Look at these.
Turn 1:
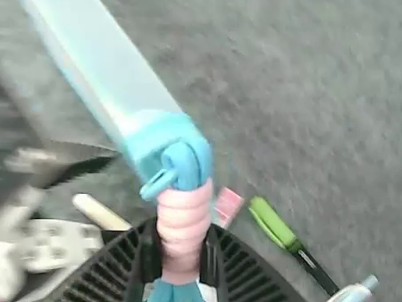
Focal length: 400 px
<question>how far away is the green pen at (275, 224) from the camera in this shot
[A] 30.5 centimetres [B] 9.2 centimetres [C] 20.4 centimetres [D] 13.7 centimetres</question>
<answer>[A]</answer>
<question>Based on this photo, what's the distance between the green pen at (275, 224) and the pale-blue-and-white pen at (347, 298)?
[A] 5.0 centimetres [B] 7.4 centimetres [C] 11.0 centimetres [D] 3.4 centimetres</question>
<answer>[B]</answer>
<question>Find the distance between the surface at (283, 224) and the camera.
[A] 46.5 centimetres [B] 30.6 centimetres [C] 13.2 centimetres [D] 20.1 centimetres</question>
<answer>[B]</answer>
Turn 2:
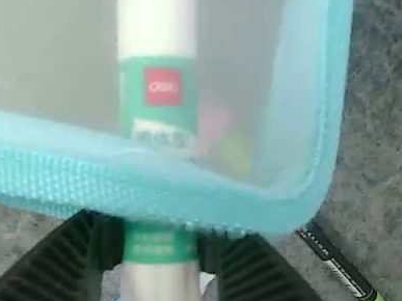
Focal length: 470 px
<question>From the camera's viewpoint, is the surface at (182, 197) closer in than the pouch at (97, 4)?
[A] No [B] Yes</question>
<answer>[B]</answer>
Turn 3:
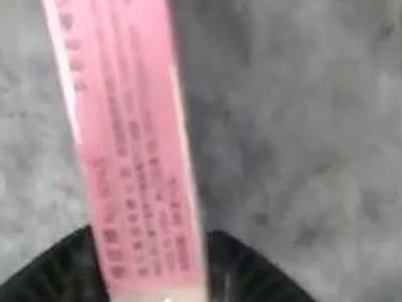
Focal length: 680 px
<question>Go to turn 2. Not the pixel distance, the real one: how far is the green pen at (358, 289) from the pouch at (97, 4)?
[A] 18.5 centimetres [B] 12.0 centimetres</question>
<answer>[A]</answer>
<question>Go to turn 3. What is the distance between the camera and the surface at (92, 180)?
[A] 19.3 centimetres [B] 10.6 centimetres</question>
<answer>[B]</answer>
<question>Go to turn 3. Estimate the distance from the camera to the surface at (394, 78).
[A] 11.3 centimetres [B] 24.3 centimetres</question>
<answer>[A]</answer>
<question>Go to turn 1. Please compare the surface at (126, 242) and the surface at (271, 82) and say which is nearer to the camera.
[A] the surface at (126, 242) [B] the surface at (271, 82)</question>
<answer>[A]</answer>
